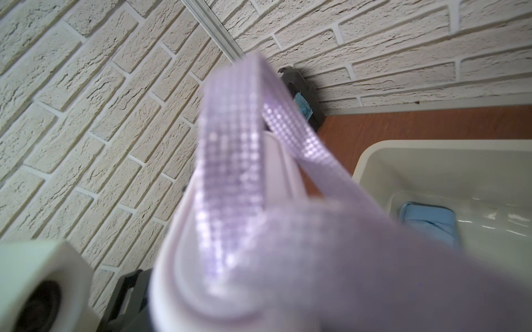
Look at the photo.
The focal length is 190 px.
In the photo, the blue umbrella is found to the right of the gripper.
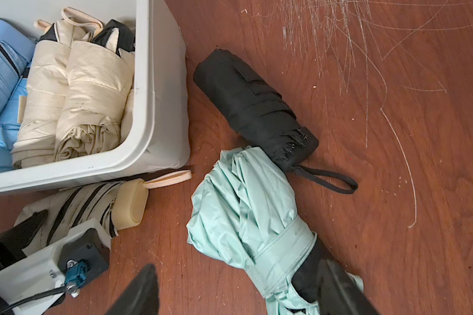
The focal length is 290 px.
In the photo, the storage box at 22,180 is found to the left of the gripper.
